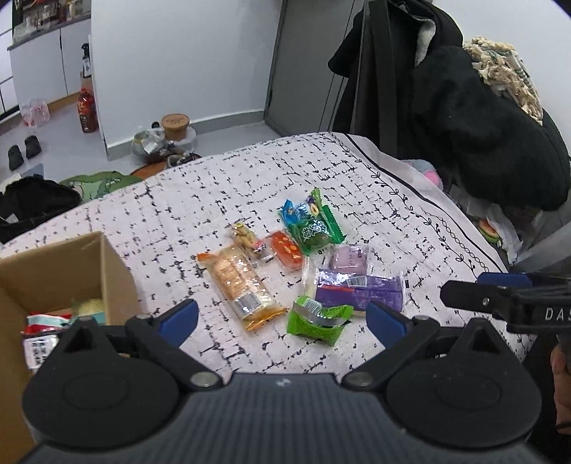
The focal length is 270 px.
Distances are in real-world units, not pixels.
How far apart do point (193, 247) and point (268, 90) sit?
137.8 centimetres

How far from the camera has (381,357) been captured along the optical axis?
2.66 inches

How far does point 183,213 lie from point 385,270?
0.274m

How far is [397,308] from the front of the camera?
267 millimetres

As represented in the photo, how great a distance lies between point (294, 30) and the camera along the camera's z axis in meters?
1.027

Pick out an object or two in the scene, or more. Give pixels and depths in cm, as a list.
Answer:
- open brown cardboard box [67,271]: 19.6 cm
- small crumpled green wrapper [317,319]: 23.9 cm
- orange cracker pack [242,289]: 26.1 cm
- green bag [316,228]: 30.7 cm

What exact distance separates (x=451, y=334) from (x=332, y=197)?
1.027ft

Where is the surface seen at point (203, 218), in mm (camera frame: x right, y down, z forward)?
(-104, -26, 339)

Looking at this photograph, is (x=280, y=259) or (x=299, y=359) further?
(x=280, y=259)

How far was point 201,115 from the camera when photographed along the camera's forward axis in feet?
4.208

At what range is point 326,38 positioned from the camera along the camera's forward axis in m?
0.916

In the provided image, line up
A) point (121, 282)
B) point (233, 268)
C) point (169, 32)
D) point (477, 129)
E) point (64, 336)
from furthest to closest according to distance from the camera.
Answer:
point (169, 32), point (477, 129), point (233, 268), point (121, 282), point (64, 336)

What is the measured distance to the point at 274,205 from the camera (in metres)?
0.370

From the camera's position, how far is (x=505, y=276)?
0.540 feet

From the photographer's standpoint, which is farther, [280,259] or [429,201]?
[429,201]

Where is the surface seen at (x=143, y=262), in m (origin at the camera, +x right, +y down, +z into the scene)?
(-0.167, 0.029, 0.289)

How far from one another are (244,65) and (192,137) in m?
0.486

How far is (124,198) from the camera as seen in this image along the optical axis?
1.095 feet
